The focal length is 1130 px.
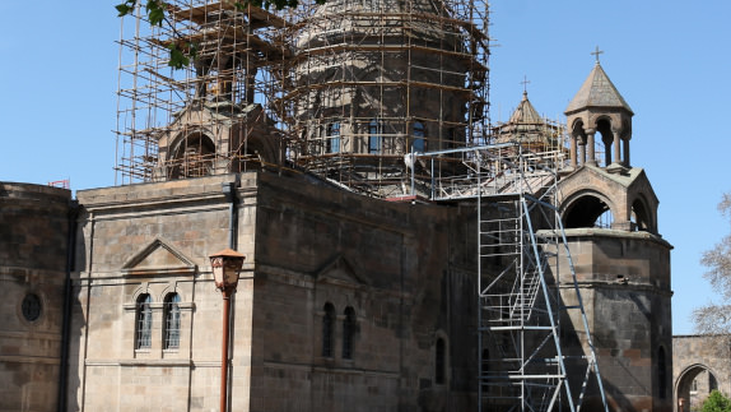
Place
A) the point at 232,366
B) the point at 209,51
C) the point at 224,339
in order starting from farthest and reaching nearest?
the point at 209,51 → the point at 232,366 → the point at 224,339

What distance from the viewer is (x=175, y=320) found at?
98.7ft

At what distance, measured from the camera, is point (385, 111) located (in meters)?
41.4

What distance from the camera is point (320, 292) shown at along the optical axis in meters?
31.1

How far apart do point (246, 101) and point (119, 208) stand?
285 inches

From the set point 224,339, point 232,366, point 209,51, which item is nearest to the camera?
point 224,339

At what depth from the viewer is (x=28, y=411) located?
30866mm

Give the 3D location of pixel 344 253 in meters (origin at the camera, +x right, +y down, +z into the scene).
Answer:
(-0.60, 1.34, 32.17)

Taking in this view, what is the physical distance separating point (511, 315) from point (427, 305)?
272 centimetres

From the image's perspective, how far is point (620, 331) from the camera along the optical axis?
39388 millimetres

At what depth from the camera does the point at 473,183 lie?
42.0 meters

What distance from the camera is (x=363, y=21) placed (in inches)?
1643

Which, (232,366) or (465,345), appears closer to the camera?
(232,366)

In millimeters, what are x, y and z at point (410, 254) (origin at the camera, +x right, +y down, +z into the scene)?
(1398, 1503, 35337)

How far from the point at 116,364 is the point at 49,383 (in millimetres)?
2319

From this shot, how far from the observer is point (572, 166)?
43013 millimetres

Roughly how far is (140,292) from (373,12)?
52.9 feet

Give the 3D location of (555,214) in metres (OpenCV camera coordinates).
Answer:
(6.46, 0.30, 38.82)

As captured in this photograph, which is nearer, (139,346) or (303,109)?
(139,346)

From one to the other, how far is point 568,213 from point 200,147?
50.3 ft

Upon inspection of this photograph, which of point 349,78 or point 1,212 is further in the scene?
point 349,78

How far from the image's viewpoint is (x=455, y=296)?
37603 mm

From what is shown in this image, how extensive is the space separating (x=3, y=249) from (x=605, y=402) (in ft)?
63.7
